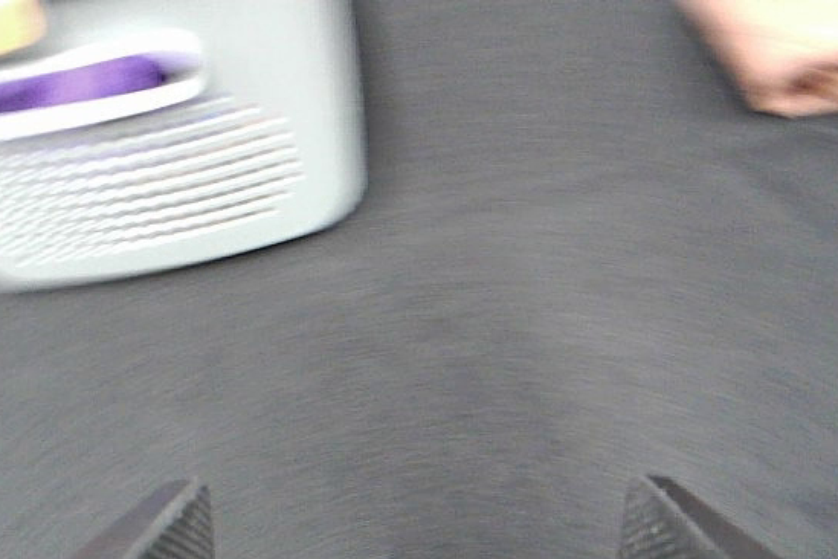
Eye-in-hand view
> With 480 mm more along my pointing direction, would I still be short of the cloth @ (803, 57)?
No
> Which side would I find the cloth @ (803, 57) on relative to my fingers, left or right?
Right
